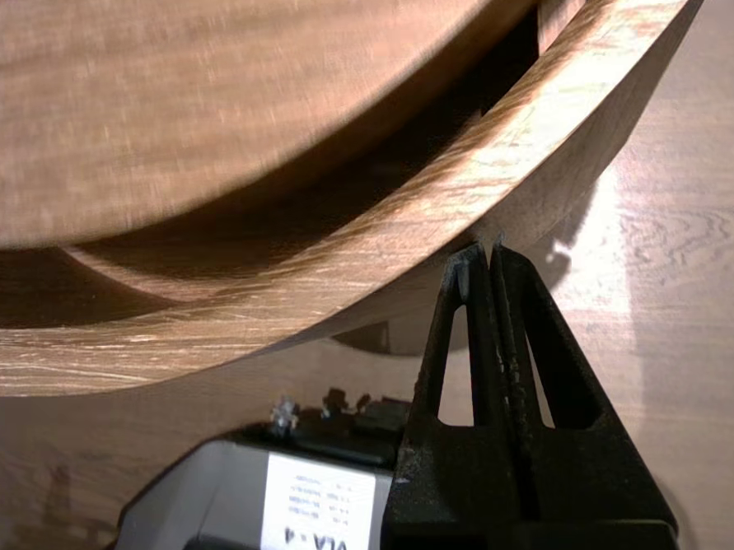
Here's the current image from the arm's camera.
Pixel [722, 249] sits 587 mm from the camera.
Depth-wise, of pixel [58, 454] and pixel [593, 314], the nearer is pixel [593, 314].
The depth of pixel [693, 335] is 593 mm.
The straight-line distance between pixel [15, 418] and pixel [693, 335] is 1072 mm.
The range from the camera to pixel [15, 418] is 974 mm.
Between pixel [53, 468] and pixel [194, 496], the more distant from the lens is pixel [53, 468].
